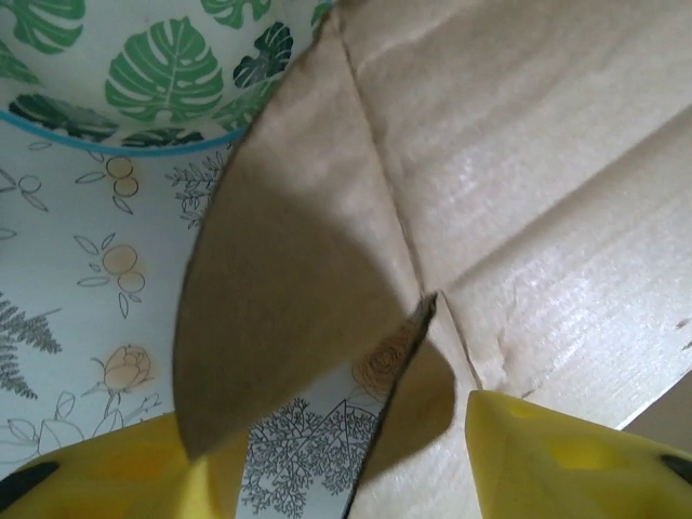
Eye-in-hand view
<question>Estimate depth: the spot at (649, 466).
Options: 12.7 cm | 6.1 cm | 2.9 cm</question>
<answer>6.1 cm</answer>
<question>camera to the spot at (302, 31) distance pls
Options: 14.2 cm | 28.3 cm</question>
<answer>14.2 cm</answer>
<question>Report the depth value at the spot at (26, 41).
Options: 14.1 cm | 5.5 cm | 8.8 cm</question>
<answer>14.1 cm</answer>
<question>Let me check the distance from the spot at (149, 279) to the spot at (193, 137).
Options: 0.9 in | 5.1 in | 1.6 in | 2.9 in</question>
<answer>2.9 in</answer>
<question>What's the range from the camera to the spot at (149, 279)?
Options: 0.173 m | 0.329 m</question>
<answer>0.173 m</answer>
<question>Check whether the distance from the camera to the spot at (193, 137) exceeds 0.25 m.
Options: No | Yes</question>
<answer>No</answer>
